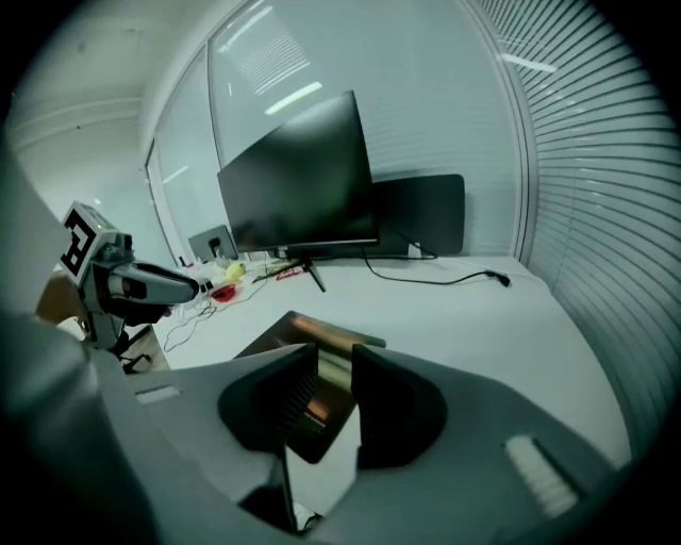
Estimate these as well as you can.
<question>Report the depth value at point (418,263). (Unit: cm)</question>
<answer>45.2</answer>
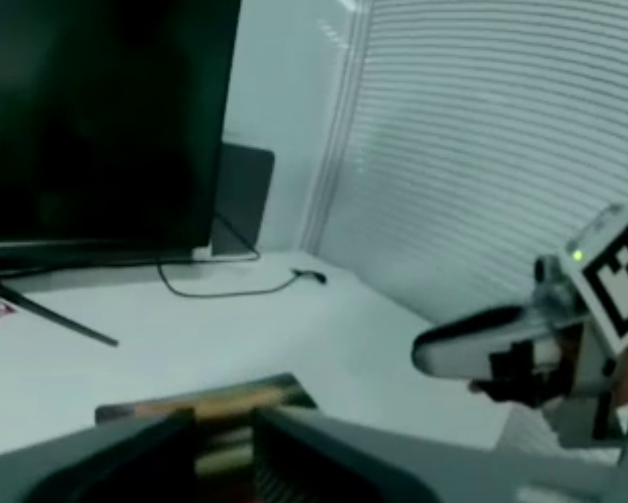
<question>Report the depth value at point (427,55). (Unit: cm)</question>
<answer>63.7</answer>
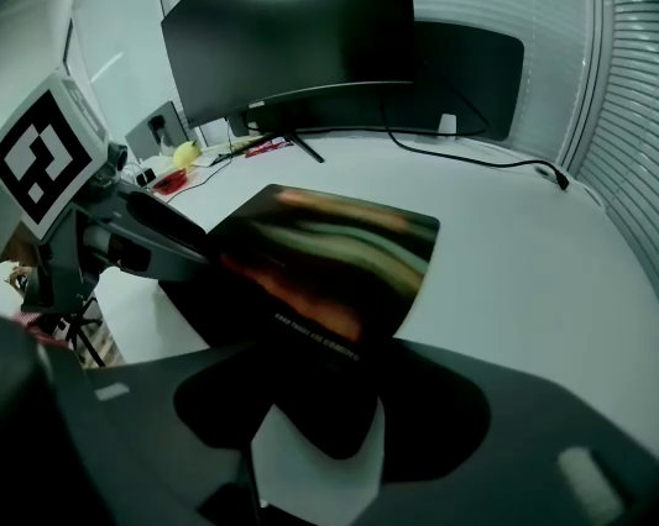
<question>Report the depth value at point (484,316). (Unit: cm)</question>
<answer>10.3</answer>
